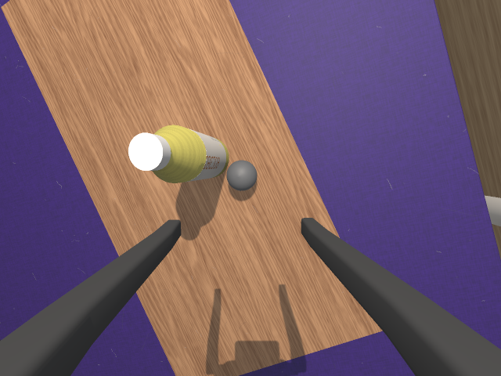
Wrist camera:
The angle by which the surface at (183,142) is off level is 64 deg.
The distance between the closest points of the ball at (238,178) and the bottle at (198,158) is 7 mm.
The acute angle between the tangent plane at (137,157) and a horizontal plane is 0 deg.
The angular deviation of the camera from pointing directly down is 11 deg.
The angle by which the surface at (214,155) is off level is 90 deg.
